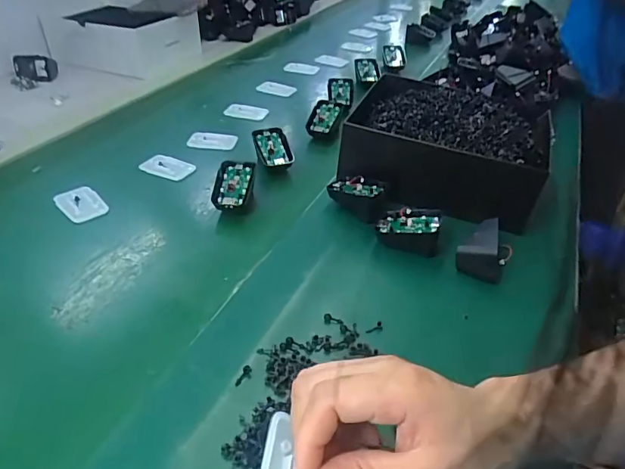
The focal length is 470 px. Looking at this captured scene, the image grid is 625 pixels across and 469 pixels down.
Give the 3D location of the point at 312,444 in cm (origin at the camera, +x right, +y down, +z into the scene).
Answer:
(0.0, 9.5, 21.2)

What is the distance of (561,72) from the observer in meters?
0.877

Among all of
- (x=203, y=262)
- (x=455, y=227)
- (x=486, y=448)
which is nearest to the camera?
(x=486, y=448)

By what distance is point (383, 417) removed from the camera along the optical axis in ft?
0.703

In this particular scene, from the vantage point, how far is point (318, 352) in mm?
390

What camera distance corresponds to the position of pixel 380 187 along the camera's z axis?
538 millimetres

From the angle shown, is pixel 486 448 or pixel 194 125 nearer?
pixel 486 448

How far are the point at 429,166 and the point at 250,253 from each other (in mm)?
222

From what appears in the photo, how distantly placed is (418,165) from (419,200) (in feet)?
0.153

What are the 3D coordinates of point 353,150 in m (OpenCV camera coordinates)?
(0.048, -0.098, 0.548)

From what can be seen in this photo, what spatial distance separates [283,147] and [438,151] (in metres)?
0.210

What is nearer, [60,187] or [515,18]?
[60,187]

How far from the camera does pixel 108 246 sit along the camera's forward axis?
676 mm

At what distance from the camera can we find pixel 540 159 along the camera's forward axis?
1.788 ft

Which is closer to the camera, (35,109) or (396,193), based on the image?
(396,193)

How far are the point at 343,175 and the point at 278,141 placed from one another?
126mm

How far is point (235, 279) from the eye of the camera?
18.18 inches

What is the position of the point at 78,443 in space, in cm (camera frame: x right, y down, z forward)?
(-33.6, 30.0, 67.2)

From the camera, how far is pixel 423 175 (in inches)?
21.01

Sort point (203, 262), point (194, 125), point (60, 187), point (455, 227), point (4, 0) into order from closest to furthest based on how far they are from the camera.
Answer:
point (203, 262) → point (455, 227) → point (60, 187) → point (194, 125) → point (4, 0)

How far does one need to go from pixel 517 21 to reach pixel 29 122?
105.3 cm

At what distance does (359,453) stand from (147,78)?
843 mm

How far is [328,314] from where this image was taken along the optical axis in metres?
0.422
